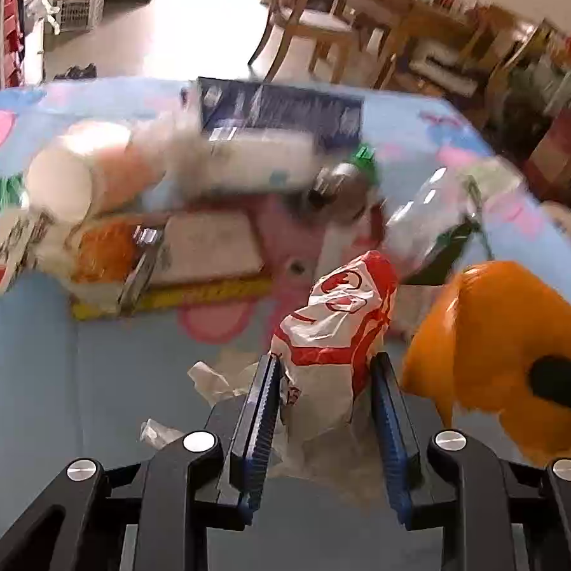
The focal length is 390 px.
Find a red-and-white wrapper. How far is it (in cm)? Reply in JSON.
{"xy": [324, 343], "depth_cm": 9.7}
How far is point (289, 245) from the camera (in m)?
0.29
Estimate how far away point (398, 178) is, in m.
0.40
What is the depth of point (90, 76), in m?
1.51
